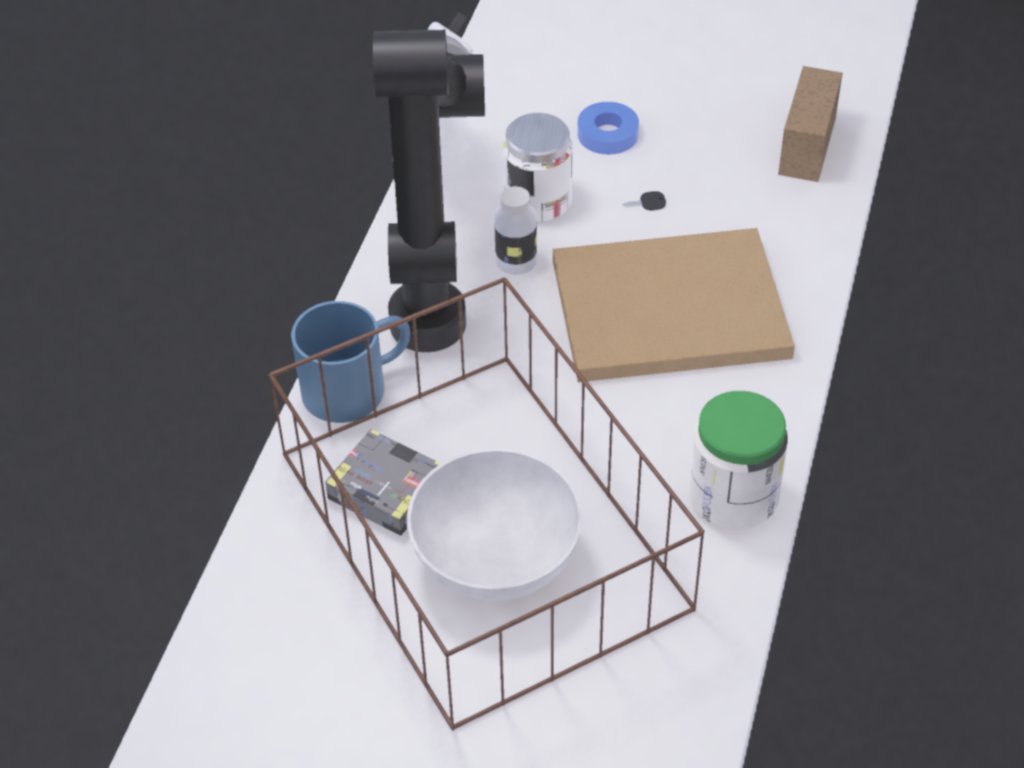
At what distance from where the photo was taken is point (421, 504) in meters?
1.668

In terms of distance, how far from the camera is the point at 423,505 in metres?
1.671

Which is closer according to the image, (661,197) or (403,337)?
(403,337)

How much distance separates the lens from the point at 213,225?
286.3 centimetres

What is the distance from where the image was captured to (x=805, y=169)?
2.003 meters

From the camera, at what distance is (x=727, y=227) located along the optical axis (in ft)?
6.456

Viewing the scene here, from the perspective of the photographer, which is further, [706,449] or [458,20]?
[458,20]

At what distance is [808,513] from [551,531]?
0.871m

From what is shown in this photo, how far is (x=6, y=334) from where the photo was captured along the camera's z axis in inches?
106.88

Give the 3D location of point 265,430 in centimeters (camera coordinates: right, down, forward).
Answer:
(-35.1, 6.6, 258.4)

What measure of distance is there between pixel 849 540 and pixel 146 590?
3.092ft

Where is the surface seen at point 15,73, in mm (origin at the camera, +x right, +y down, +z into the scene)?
(-854, -534, 3119)

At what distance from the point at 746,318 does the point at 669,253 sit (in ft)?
0.394

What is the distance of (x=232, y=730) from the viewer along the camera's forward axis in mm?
1567

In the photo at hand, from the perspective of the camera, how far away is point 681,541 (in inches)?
60.78

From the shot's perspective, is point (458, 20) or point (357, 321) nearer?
point (357, 321)

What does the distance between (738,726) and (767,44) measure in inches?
36.92
